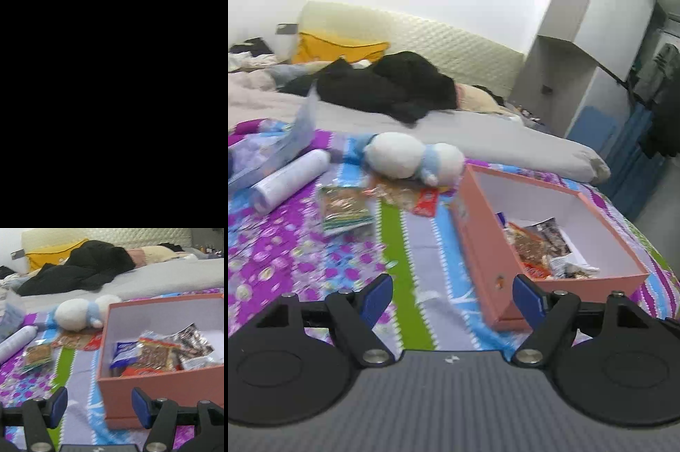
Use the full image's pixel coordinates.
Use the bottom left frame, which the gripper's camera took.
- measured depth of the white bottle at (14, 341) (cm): 59.6
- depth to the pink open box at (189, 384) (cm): 26.0
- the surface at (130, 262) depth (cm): 102.2
